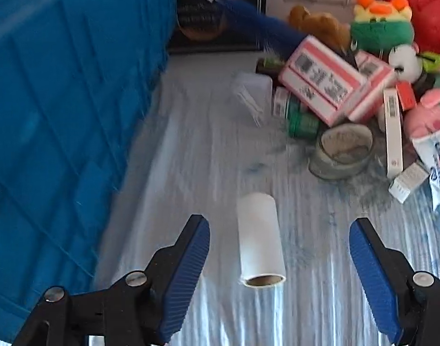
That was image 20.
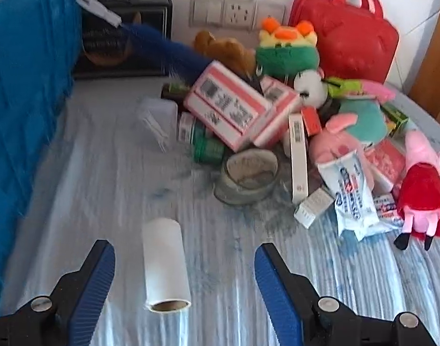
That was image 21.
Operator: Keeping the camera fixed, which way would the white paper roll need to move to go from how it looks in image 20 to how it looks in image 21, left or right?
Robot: left
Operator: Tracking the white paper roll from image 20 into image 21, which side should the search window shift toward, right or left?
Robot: left
